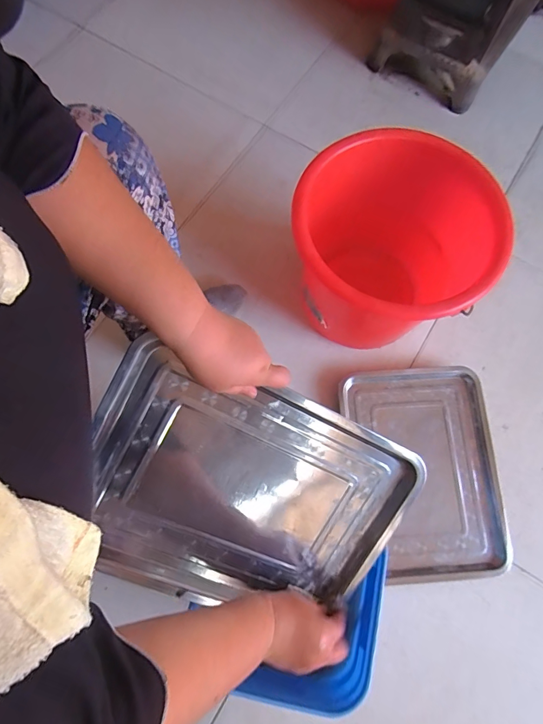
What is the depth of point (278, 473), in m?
0.457
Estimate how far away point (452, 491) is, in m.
0.733
